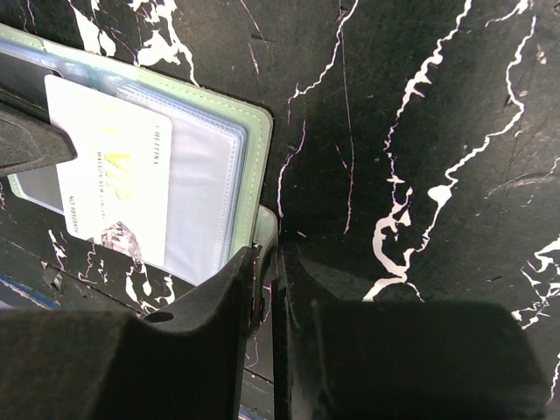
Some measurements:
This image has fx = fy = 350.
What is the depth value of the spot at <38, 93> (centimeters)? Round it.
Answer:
15 centimeters
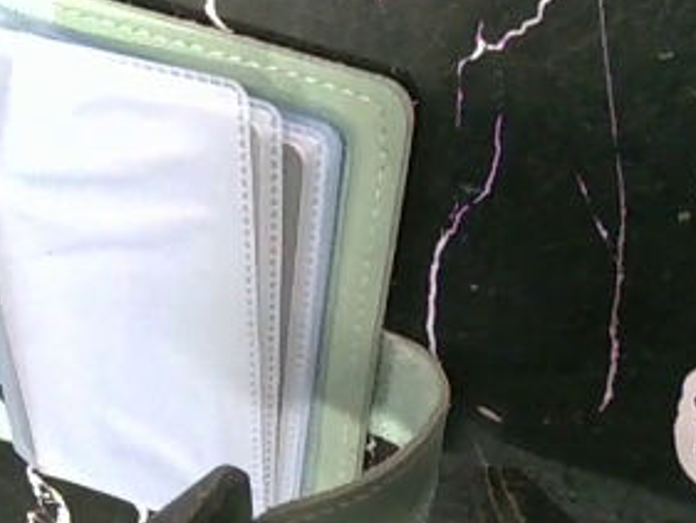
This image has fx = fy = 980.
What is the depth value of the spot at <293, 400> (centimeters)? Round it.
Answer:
16 centimeters
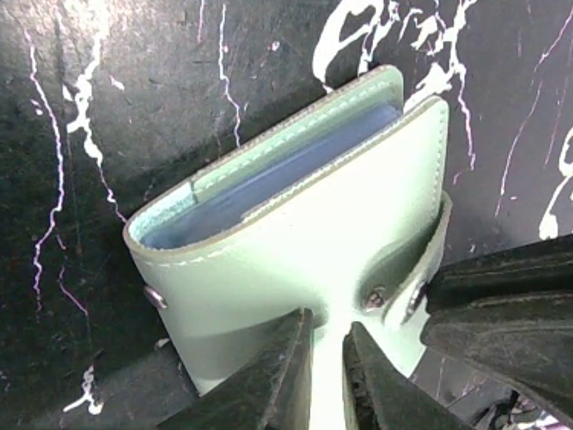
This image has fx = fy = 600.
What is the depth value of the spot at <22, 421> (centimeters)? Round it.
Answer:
13 centimeters
